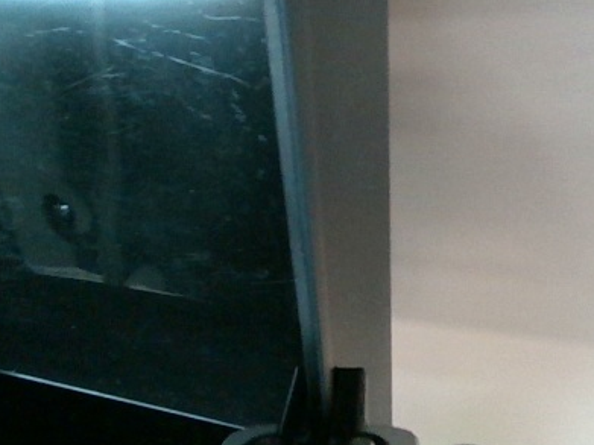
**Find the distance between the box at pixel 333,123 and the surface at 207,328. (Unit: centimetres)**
17.4 centimetres.

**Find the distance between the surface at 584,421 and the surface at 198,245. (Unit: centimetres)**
31.7 centimetres.

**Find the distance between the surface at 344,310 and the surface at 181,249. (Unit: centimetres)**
13.5 centimetres.

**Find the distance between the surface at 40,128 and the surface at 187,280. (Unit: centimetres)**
9.2 centimetres.

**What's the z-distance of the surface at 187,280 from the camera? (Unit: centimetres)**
27.7 centimetres.

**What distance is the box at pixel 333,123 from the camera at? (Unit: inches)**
5.1 inches.

